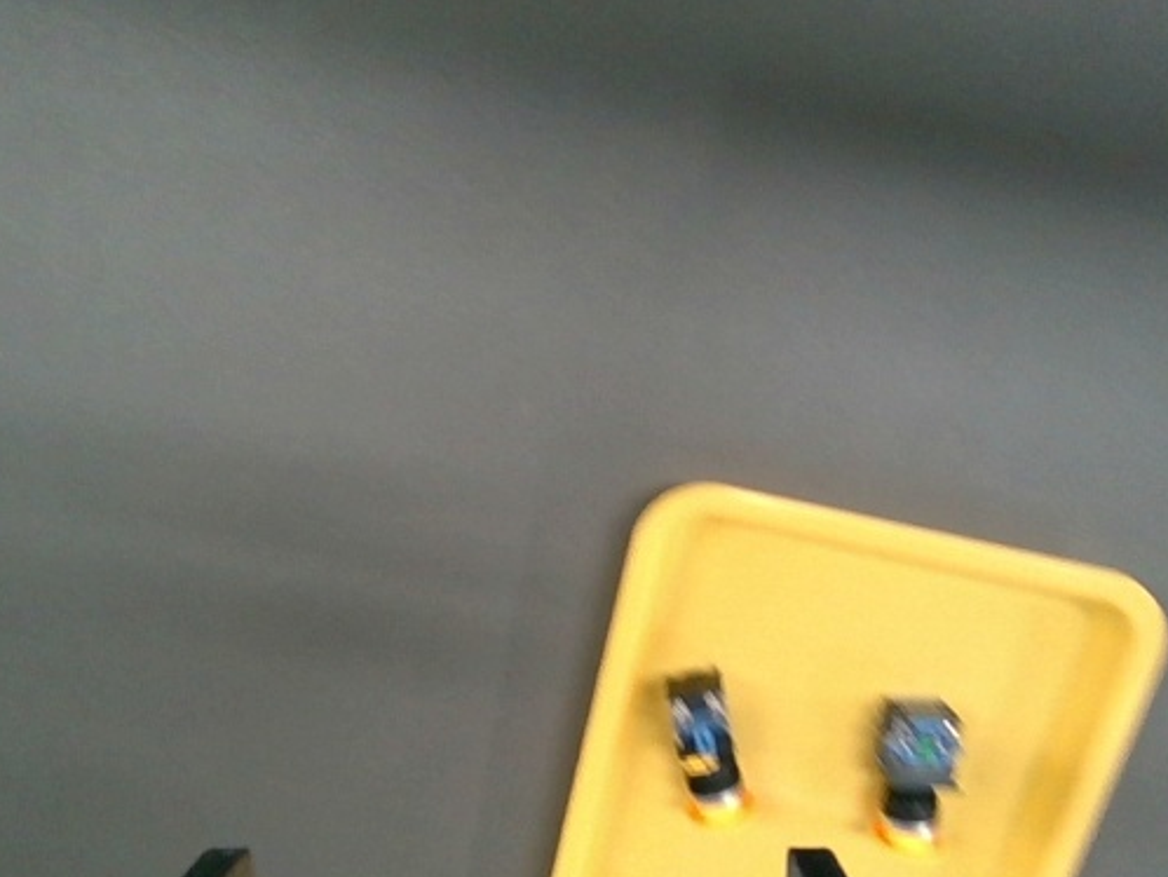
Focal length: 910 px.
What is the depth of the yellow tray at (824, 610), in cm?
48.3
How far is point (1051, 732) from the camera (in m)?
0.484
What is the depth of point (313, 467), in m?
0.477
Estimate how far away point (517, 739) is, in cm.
50.8
